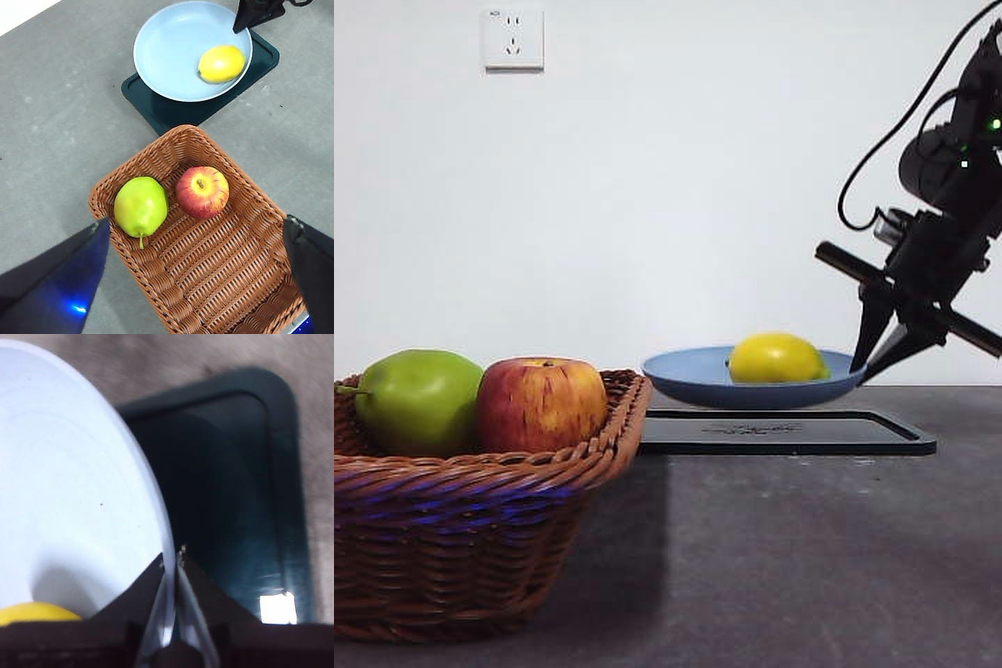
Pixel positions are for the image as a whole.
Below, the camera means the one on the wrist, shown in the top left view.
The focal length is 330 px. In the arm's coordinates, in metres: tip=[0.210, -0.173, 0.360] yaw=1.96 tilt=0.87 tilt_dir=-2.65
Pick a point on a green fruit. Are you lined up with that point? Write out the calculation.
Green fruit: at (140, 206)
Spot straight below the gripper: (230, 307)
Gap right in the picture ≈ -0.110 m
Gap up in the picture ≈ 0.116 m
Picture right, in the arm's axes = (cos(yaw), sin(yaw)) = (cos(1.96), sin(1.96)) = (-0.379, 0.925)
Picture up, in the arm's axes = (-sin(yaw), cos(yaw)) = (-0.925, -0.379)
Move = gap right × picture right + gap up × picture up = -0.110 × (-0.379, 0.925) + 0.116 × (-0.925, -0.379) = (-0.066, -0.146) m
New position = tip + move = (0.210, -0.173) + (-0.066, -0.146) = (0.144, -0.319) m
Length of the move = √((-0.066)² + (-0.146)²) = 0.160 m
Lined up (within 0.02 m)? 0.160 ≥ 0.02, so no
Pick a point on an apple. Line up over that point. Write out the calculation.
Apple: at (203, 191)
Spot straight below the gripper: (230, 307)
Gap right in the picture ≈ -0.026 m
Gap up in the picture ≈ 0.134 m
Picture right, in the arm's axes = (cos(yaw), sin(yaw)) = (cos(1.96), sin(1.96)) = (-0.379, 0.925)
Picture up, in the arm's axes = (-sin(yaw), cos(yaw)) = (-0.925, -0.379)
Move = gap right × picture right + gap up × picture up = -0.026 × (-0.379, 0.925) + 0.134 × (-0.925, -0.379) = (-0.114, -0.075) m
New position = tip + move = (0.210, -0.173) + (-0.114, -0.075) = (0.096, -0.248) m
Length of the move = √((-0.114)² + (-0.075)²) = 0.136 m
Lined up before the move (within 0.02 m)? 0.136 ≥ 0.02, so no
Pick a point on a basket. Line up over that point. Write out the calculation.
Basket: at (250, 226)
Spot straight below the gripper: (230, 307)
Gap right in the picture ≈ 0.034 m
Gap up in the picture ≈ 0.105 m
Picture right, in the arm's axes = (cos(yaw), sin(yaw)) = (cos(1.96), sin(1.96)) = (-0.379, 0.925)
Picture up, in the arm's axes = (-sin(yaw), cos(yaw)) = (-0.925, -0.379)
Move = gap right × picture right + gap up × picture up = 0.034 × (-0.379, 0.925) + 0.105 × (-0.925, -0.379) = (-0.110, -0.008) m
New position = tip + move = (0.210, -0.173) + (-0.110, -0.008) = (0.100, -0.181) m
Length of the move = √((-0.110)² + (-0.008)²) = 0.110 m
Lined up before the move (within 0.02 m)? 0.110 ≥ 0.02, so no
